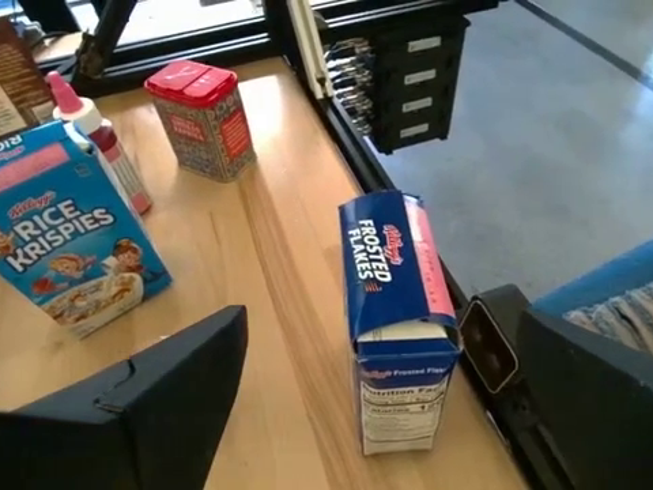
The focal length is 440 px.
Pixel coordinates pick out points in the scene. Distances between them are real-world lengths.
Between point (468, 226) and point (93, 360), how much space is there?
4.194 ft

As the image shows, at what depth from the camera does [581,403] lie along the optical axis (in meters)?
0.079

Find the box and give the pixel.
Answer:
(397, 320)

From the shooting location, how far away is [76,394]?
6.5cm

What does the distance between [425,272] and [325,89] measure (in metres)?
0.355

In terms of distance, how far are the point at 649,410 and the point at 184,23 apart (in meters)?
0.611

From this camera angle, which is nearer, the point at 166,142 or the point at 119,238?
the point at 119,238

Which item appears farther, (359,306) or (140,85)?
(140,85)

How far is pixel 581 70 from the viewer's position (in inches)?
77.22

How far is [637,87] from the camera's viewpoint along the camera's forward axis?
1846mm

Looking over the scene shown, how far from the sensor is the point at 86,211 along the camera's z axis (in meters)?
0.250

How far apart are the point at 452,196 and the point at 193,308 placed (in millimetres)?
1313

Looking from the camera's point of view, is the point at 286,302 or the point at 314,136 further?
the point at 314,136

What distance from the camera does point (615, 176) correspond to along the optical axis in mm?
1506

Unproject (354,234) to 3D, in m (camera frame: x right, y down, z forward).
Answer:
(0.011, -0.004, 0.178)

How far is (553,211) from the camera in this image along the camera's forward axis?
142.3 cm

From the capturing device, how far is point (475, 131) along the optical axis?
1722 mm

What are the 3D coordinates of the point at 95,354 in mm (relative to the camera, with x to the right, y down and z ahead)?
(-153, 73, 295)
